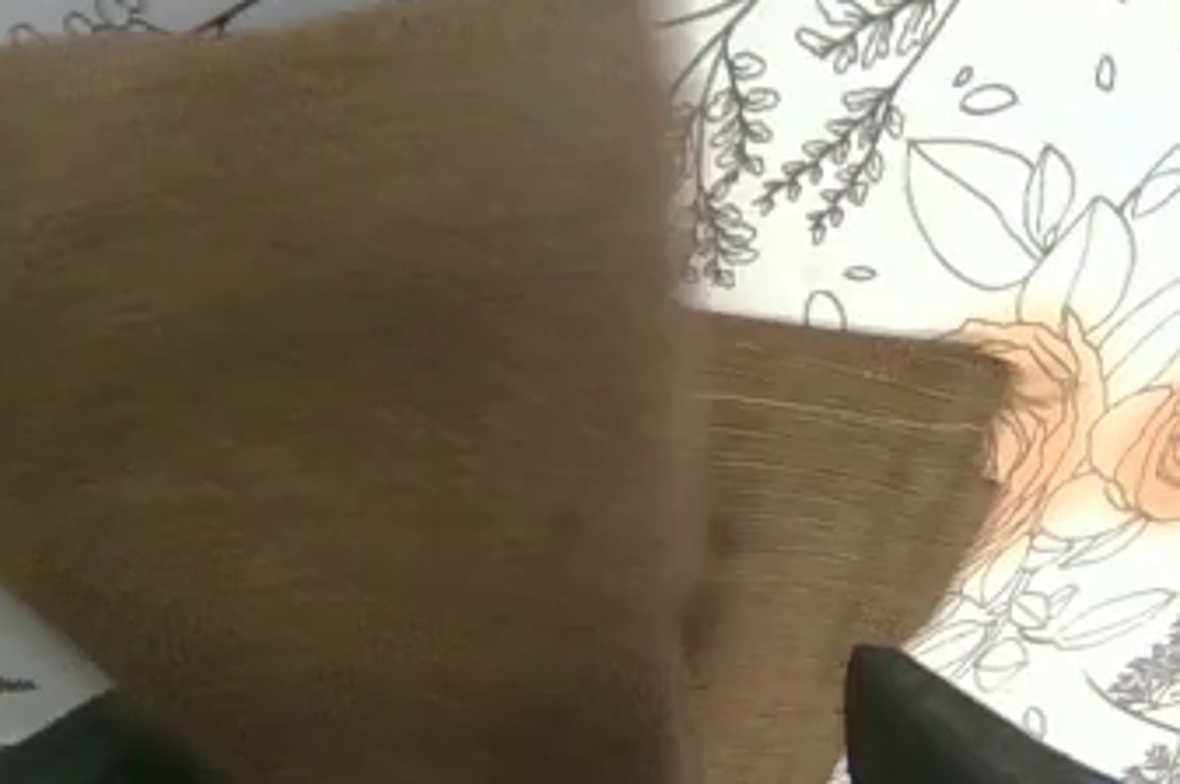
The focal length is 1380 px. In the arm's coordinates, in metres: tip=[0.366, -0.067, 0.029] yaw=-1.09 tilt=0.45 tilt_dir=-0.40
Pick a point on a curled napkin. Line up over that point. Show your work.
Curled napkin: pixel (281, 351)
Spot straight below the gripper: (541, 672)
Offset right in the image ≈ -0.023 m
Offset up in the image ≈ 0.046 m
Image right, in the arm's axes = (cos(yaw), sin(yaw)) = (cos(-1.09), sin(-1.09)) = (0.462, -0.887)
Image up, in the arm's axes = (-sin(yaw), cos(yaw)) = (0.887, 0.462)
Move = offset right × image right + offset up × image up = -0.023 × (0.462, -0.887) + 0.046 × (0.887, 0.462) = (0.030, 0.042) m
Target = tip + move = (0.366, -0.067) + (0.030, 0.042) = (0.396, -0.025) m
Length of the move = √(0.030² + 0.042²) = 0.052 m
Already lined up (within 0.02 m)? 0.052 ≥ 0.02, so no
